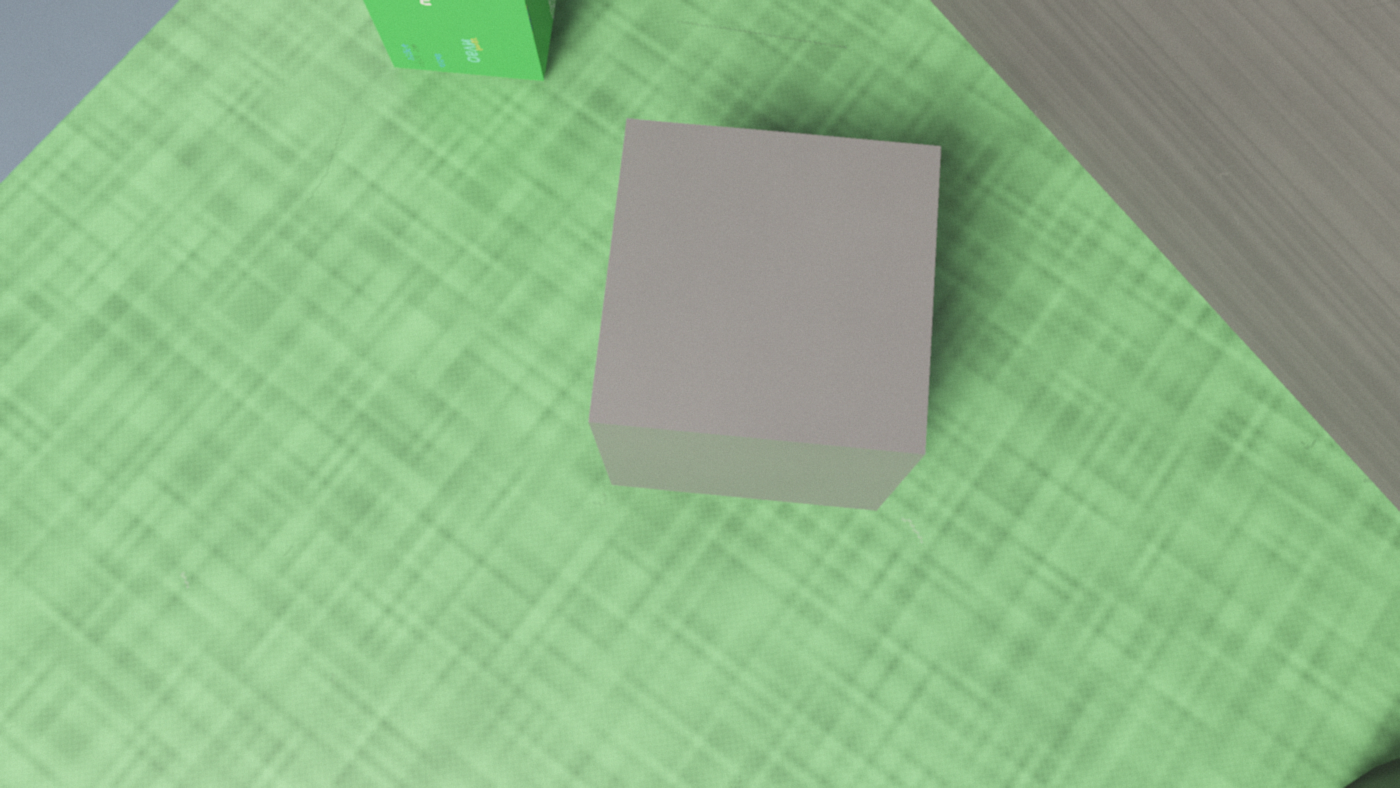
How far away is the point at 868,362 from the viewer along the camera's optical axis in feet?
0.70

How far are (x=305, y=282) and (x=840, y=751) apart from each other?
0.16 m

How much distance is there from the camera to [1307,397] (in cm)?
26.8

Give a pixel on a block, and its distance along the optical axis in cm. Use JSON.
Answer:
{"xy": [767, 314], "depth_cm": 21.5}

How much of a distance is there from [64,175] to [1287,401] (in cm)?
28.9

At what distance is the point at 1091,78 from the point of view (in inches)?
10.33

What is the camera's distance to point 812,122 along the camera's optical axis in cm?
29.0

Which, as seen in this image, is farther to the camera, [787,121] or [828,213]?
[787,121]

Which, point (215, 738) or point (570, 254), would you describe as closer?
point (215, 738)

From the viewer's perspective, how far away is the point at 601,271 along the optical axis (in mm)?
280

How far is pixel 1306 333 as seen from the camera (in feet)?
0.83

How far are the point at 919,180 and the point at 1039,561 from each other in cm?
9.2

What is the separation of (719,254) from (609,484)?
0.232 ft

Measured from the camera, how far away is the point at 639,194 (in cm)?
22.1

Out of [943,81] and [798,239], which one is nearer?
[798,239]

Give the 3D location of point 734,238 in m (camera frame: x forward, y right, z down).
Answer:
(0.219, 0.006, -0.028)

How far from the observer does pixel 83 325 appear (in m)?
0.28

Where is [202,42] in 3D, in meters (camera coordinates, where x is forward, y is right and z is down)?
(0.295, -0.122, -0.086)
